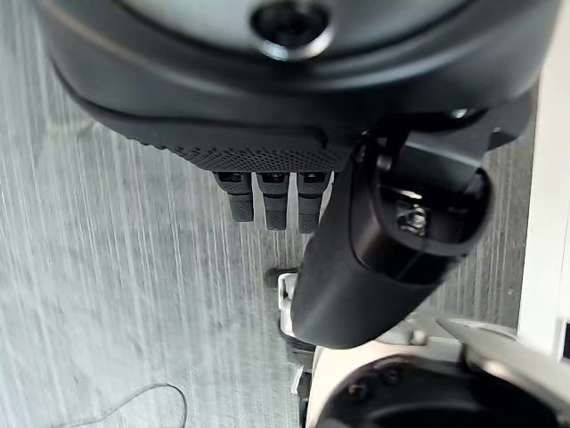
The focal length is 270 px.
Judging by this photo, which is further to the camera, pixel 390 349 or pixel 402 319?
pixel 390 349

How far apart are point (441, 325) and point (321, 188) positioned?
0.08 meters

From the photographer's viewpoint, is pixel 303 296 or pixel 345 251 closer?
pixel 345 251

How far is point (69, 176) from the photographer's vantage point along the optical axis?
576 mm

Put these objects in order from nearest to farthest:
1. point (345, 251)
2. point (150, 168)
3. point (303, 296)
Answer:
point (345, 251) < point (303, 296) < point (150, 168)

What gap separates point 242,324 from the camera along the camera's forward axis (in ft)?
2.09

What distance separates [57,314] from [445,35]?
0.87 meters

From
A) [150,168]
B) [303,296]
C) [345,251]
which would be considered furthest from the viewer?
[150,168]

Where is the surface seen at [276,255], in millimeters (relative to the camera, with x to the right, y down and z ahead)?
(-49, 74, 614)

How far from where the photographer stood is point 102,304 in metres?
0.62

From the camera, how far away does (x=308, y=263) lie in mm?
85

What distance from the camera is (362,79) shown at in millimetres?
48

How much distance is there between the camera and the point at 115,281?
615mm

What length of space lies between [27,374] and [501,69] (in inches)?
40.07

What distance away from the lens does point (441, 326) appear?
109 mm

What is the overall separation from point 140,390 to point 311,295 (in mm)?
793

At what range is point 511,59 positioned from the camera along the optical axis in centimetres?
4.6

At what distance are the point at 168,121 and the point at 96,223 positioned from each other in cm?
67.5

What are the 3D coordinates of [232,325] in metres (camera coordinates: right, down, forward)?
(-0.154, 0.242, 0.636)

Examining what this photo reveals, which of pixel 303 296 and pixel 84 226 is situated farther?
pixel 84 226

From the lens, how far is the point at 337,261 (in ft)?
0.22

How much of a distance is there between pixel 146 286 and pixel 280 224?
56.8 cm

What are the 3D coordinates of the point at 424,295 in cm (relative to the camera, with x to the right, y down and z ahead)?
(3.1, 1.8, 6.5)
